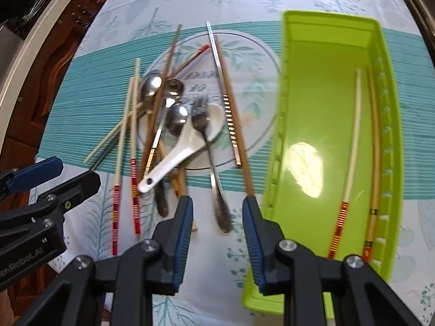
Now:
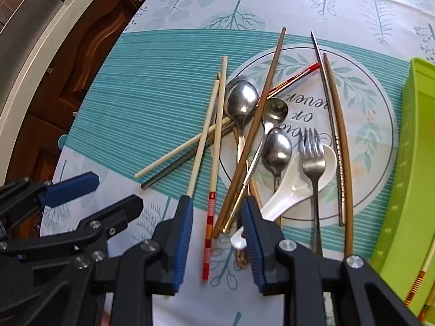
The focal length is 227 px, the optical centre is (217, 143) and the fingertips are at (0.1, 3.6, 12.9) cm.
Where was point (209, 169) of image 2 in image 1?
[131, 144]
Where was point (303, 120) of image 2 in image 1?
[197, 91]
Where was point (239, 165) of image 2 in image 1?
[148, 135]
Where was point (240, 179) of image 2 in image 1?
[151, 145]
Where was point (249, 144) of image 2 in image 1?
[153, 118]
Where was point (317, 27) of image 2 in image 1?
[213, 16]
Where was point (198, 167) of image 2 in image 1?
[122, 144]
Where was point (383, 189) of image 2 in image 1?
[275, 129]
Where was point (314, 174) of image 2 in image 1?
[201, 128]
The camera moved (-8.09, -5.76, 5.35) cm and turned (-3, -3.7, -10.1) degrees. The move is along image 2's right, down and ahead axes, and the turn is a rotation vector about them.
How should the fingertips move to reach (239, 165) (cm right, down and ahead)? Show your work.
In image 1: (148, 135)
Lens distortion: small
Corrected for the turn = (148, 135) rotated by (3, 3.7, 10.1) degrees = (167, 113)
Parallax in x = 167 - 239 = -72 px
Pixels from centre = 167 - 217 = -50 px
Depth = (focal length × move right - pixels from centre × move ahead) / parallax = (227 × (-8.09) - (-50) × 5.35) / (-72) = (-1836.43 - (-267.5)) / (-72) = -1568.93 / (-72) = 21.8 cm
Right of the camera = (x - centre x) × depth / focal length = (239 - 217) × 21.8 / 227 = 2.1 cm
Down from the camera = (y - centre y) × depth / focal length = (165 - 143) × 21.8 / 227 = 2.1 cm
From the fingertips = (right, down, depth) - fingertips = (2.1, 2.1, 21.8) - (0.1, 3.6, 12.9) = (2.0, -1.5, 8.9) cm
Would the fingertips close on that exact spot? no
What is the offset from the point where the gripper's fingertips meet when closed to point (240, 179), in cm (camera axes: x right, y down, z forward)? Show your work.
In image 1: (151, 145)
Lens distortion: small
Corrected for the turn = (151, 145) rotated by (3, 3.7, 10.1) degrees = (168, 123)
Parallax in x = 168 - 240 = -72 px
Pixels from centre = 168 - 217 = -49 px
Depth = (focal length × move right - pixels from centre × move ahead) / parallax = (227 × (-8.09) - (-49) × 5.35) / (-72) = (-1836.43 - (-262.15)) / (-72) = -1574.28 / (-72) = 21.9 cm
Right of the camera = (x - centre x) × depth / focal length = (240 - 217) × 21.9 / 227 = 2.2 cm
Down from the camera = (y - centre y) × depth / focal length = (179 - 143) × 21.9 / 227 = 3.5 cm
From the fingertips = (right, down, depth) - fingertips = (2.2, 3.5, 21.9) - (0.1, 3.6, 12.9) = (2.1, -0.1, 9.0) cm
Would the fingertips close on that exact spot? no
